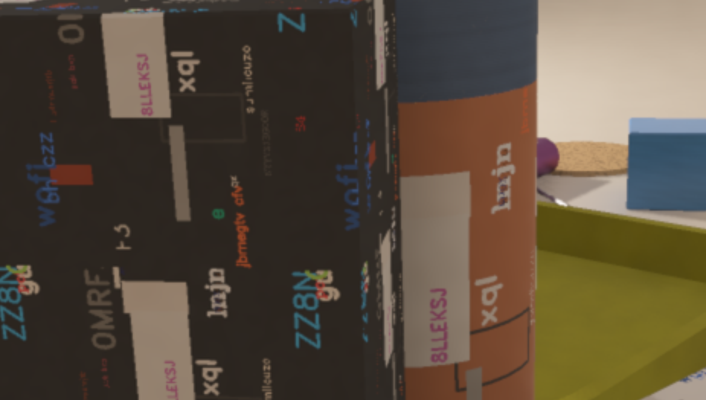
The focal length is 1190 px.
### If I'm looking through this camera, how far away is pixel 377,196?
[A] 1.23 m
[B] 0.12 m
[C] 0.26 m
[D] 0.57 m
C

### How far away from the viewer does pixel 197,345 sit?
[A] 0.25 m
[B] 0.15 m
A

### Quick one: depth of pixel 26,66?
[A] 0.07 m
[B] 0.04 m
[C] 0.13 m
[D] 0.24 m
D

